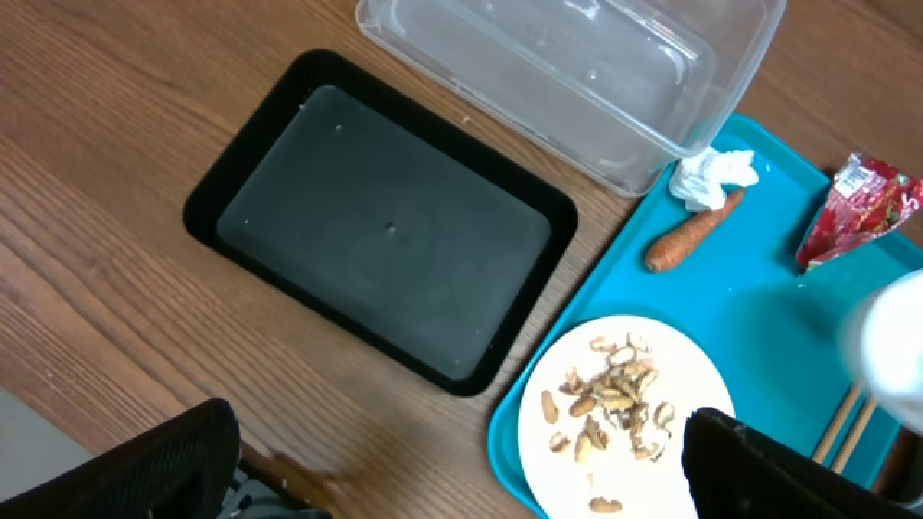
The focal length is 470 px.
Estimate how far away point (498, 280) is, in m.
0.40
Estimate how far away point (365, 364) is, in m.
0.38
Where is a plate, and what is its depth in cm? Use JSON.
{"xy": [645, 483], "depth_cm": 38.3}
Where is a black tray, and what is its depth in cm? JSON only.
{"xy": [354, 199], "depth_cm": 39.9}
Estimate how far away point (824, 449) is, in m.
0.41
